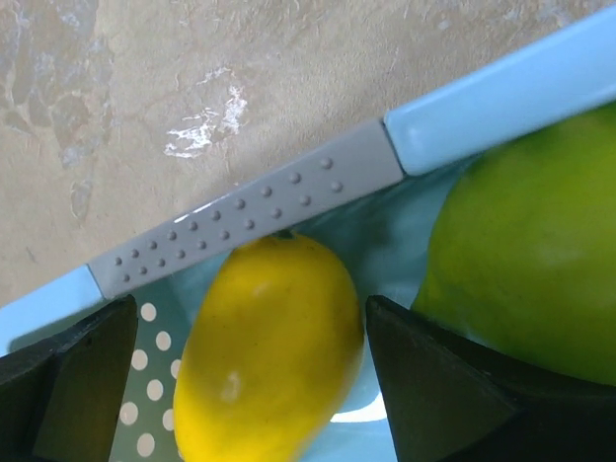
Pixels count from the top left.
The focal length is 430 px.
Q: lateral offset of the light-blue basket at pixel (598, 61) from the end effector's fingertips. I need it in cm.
5.5 right
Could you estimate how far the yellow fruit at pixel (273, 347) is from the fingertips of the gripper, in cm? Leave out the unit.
2.2
